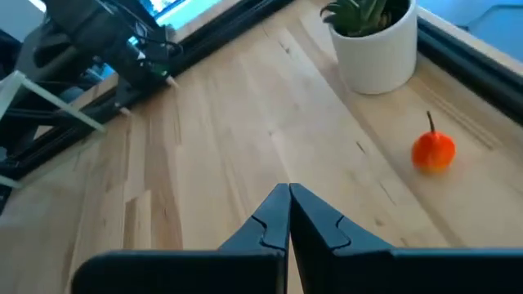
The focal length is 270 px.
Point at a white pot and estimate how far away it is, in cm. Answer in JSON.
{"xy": [376, 49], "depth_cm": 22.9}
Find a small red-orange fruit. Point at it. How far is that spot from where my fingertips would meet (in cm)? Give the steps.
Where the fingertips would meet: pixel (292, 192), depth ≈ 10.9 cm
Small red-orange fruit: pixel (432, 151), depth ≈ 19.9 cm
Ahead = object depth - fingertip depth = 19.9 - 10.9 = 9.0 cm
Right of the fingertips ≈ 11.5 cm
Down from the fingertips ≈ -1.6 cm
Total distance = √(ahead² + right² + down²) = √(9.0² + 11.5² + (-1.6)²) = 14.7 cm
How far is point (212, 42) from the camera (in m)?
0.469
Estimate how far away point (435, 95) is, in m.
0.247
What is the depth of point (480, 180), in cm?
19.5
